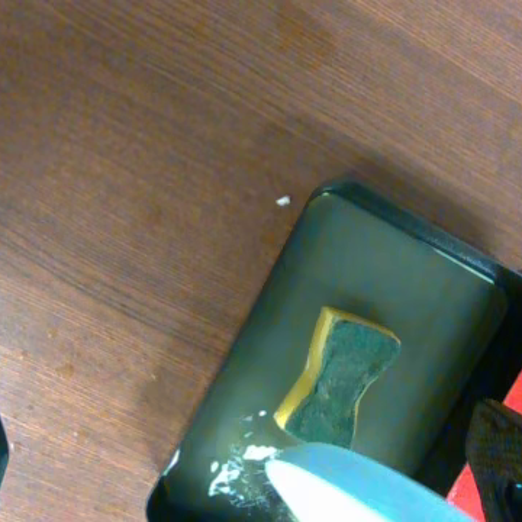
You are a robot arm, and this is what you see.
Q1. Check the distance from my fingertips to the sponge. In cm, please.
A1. 24.2

